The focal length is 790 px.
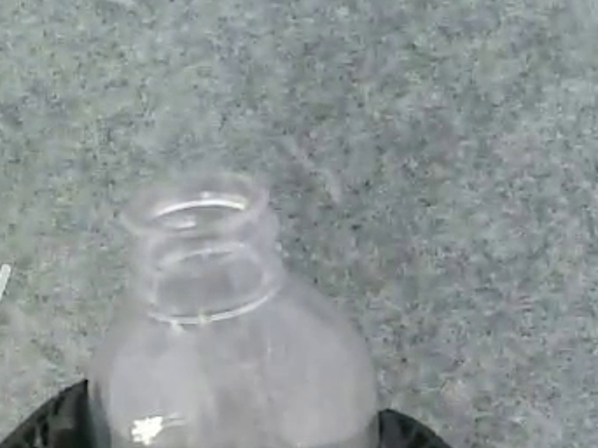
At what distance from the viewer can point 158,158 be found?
273 millimetres

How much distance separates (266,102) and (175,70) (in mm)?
34

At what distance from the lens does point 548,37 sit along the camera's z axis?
0.953 feet

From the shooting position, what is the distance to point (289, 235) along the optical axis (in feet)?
0.877

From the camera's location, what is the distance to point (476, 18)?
0.957ft

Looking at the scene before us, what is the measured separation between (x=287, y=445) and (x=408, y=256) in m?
0.149

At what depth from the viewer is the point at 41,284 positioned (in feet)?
0.849

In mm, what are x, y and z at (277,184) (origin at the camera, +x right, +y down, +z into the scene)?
(-8, -13, 273)

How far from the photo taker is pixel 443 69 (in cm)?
28.6

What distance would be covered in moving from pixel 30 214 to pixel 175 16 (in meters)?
0.088

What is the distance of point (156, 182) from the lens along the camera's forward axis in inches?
10.66

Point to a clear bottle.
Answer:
(226, 368)

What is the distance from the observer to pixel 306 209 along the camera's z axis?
0.271 m

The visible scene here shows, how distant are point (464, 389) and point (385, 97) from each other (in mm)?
104

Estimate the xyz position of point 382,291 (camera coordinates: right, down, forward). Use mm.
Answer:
(28, 23, 264)
